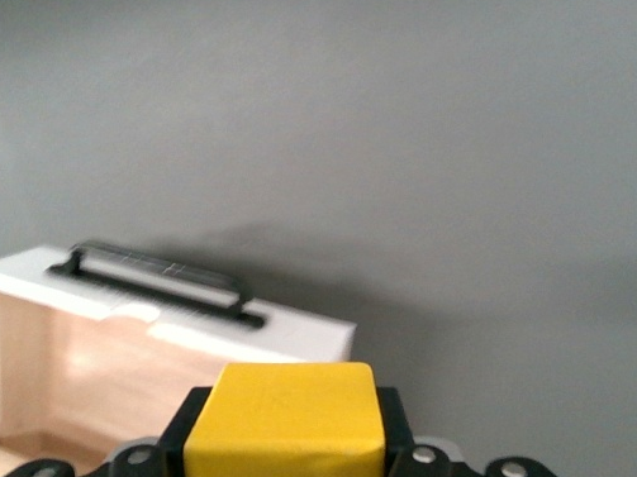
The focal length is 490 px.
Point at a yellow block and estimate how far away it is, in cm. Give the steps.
Location: (283, 452)
Edges: (184, 455), (383, 455)
Span in pixels = 383 - 184 = 199 px
Actual span ≈ 4.8 cm
Depth = focal length × actual span / span in pixels = 490 × 4.8 / 199 = 11.8 cm
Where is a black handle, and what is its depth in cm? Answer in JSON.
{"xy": [131, 260], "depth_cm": 43.6}
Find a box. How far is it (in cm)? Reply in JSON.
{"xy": [94, 363], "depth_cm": 47.4}
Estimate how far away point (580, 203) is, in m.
0.43
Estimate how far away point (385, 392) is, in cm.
15.3
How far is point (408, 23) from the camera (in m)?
0.42
